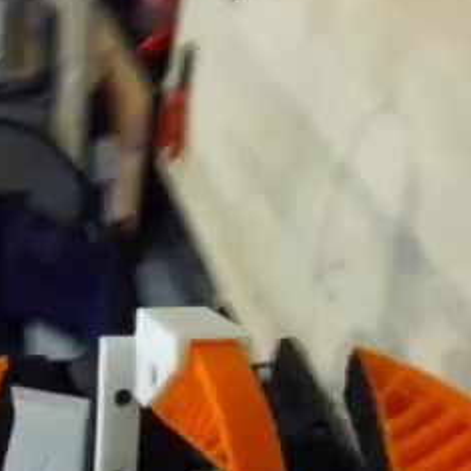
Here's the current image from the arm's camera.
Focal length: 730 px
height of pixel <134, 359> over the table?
0.179 m

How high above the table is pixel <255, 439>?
0.159 m

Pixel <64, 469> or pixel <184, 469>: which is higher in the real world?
Pixel <64, 469>

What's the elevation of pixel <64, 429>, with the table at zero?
0.206 m

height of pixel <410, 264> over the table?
0.000 m

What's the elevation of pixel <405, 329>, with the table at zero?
0.000 m

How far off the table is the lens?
0.253 m

